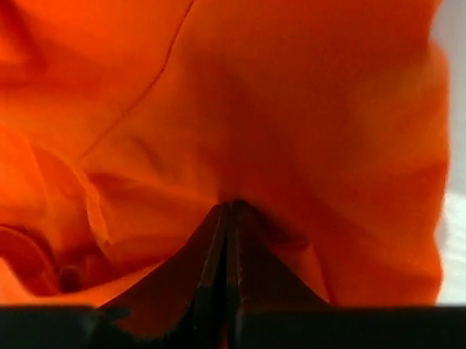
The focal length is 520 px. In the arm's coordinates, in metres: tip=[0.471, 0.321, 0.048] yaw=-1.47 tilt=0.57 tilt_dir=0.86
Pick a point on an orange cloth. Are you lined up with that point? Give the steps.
Orange cloth: pixel (119, 31)
Where the gripper would land: (248, 192)
Offset right in the picture ≈ -0.023 m
Offset up in the picture ≈ 0.053 m
Picture right, in the arm's axes = (cos(yaw), sin(yaw)) = (cos(-1.47), sin(-1.47)) = (0.101, -0.995)
Picture up, in the arm's axes = (-sin(yaw), cos(yaw)) = (0.995, 0.101)
Move = offset right × picture right + offset up × picture up = -0.023 × (0.101, -0.995) + 0.053 × (0.995, 0.101) = (0.050, 0.028) m
Goal = tip + move = (0.471, 0.321) + (0.050, 0.028) = (0.521, 0.349) m
Distance to move = √(0.050² + 0.028²) = 0.057 m
Lined up (within 0.02 m)? 0.057 ≥ 0.02, so no
